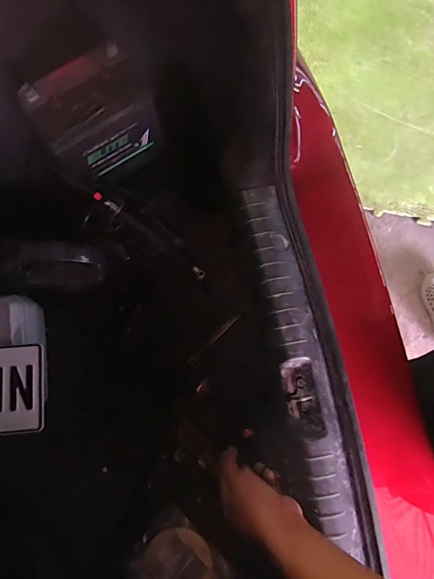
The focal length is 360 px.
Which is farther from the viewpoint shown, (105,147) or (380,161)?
(380,161)

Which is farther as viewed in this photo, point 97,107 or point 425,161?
point 425,161

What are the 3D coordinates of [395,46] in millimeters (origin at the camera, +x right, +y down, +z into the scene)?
(724, -986, 1460)

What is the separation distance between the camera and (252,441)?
67.3 cm

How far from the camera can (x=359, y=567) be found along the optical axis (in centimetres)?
38.0

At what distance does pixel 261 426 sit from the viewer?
0.671 metres

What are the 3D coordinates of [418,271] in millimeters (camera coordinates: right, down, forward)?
(709, -63, 1268)

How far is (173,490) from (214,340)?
0.938ft

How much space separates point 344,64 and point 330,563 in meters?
1.651

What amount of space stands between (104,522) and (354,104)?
1.557 meters

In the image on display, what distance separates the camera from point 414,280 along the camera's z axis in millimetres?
1265

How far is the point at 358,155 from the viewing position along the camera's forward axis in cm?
137.8

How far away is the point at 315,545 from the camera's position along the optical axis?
399 mm

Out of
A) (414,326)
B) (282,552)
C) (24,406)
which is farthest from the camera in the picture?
(414,326)

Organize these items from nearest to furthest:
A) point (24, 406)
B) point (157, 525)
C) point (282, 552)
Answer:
point (282, 552) → point (24, 406) → point (157, 525)

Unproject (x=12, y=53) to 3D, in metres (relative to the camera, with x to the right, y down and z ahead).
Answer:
(-0.350, -0.403, 0.617)

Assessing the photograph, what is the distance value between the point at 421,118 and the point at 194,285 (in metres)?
1.213

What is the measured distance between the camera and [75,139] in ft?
1.999

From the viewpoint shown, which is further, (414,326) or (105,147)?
(414,326)

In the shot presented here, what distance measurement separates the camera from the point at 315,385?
0.529 meters

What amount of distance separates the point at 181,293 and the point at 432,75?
1.429 m

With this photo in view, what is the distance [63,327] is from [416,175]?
129.5 centimetres

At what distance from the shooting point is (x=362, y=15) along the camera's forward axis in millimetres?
1517
